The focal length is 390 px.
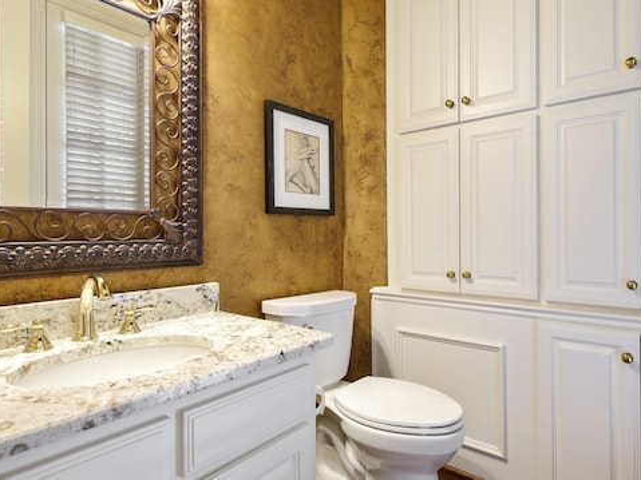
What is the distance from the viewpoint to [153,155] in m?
1.27

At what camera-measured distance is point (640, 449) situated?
120 cm

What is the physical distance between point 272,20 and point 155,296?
1217 mm

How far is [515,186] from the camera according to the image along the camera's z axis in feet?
4.77

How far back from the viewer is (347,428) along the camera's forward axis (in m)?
1.30

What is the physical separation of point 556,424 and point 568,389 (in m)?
0.14

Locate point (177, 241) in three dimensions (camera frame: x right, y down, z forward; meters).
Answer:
(-0.47, 0.00, 1.32)

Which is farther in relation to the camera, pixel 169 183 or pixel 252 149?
pixel 252 149

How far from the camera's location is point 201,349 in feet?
3.53

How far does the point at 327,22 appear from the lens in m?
1.95

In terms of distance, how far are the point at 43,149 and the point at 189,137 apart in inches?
16.3

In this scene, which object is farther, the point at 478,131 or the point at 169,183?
the point at 478,131

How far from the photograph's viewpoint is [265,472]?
0.91 meters

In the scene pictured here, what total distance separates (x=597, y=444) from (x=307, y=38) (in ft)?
6.47

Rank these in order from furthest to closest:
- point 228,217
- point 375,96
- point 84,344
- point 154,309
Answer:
1. point 375,96
2. point 228,217
3. point 154,309
4. point 84,344

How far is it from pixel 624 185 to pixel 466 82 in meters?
0.70

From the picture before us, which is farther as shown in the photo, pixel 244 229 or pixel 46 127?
pixel 244 229

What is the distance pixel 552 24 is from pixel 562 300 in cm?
98

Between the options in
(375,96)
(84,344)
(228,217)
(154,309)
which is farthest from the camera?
(375,96)

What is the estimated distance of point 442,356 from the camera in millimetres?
1645

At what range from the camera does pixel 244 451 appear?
865 millimetres

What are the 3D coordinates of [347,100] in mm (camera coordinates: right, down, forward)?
(141, -717, 2027)

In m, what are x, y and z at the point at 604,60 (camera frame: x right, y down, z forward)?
(0.94, -0.60, 1.27)
